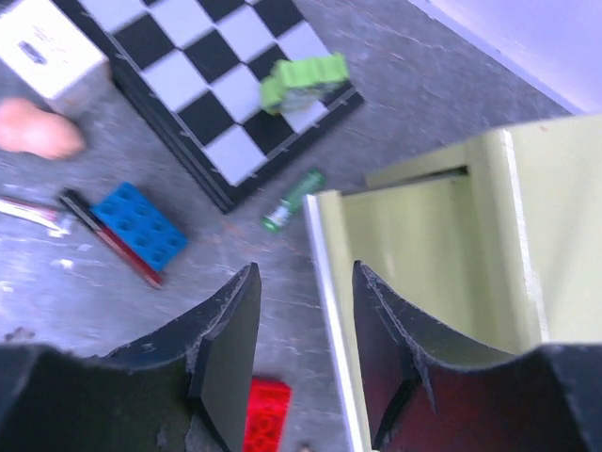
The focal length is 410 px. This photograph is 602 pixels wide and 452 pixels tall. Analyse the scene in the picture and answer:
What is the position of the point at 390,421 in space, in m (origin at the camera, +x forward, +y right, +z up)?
(0.077, 0.017, -0.037)

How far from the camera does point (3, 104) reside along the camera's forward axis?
0.280 metres

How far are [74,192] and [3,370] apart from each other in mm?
330

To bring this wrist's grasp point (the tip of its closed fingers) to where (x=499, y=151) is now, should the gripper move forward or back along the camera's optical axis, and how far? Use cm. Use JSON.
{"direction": "forward", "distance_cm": 9.0}

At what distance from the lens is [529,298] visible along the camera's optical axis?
244 mm

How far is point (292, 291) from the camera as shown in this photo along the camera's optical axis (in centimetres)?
37.5

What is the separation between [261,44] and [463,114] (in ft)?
0.784

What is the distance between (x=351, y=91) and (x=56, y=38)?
225 mm

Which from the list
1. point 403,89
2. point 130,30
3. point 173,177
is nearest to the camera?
point 130,30

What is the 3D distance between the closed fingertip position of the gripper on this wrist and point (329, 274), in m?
0.104

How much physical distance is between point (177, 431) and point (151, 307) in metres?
0.298

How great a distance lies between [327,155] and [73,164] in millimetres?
217

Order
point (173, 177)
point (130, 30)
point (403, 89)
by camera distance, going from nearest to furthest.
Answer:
1. point (130, 30)
2. point (173, 177)
3. point (403, 89)

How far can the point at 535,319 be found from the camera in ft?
0.799

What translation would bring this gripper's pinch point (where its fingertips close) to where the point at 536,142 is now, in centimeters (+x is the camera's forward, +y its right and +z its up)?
(8.8, 13.9, 6.7)

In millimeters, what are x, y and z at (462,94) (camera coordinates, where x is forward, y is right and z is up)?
(445, 179, 146)

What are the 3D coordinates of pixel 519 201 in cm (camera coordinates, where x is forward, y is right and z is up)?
(24.1, 13.2, 1.5)

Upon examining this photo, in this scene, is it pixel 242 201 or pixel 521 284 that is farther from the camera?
pixel 242 201

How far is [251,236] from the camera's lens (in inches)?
14.39

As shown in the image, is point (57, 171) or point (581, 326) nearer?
point (581, 326)

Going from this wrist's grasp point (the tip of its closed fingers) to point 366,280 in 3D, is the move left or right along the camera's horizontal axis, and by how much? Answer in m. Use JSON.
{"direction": "right", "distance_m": 0.018}

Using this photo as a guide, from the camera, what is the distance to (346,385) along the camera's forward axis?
0.823 feet

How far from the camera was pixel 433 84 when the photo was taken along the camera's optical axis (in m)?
0.433

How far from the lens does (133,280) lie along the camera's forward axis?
1.095 ft

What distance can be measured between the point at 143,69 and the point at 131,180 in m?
0.088

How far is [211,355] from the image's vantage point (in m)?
0.072

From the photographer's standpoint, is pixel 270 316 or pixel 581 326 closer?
pixel 581 326
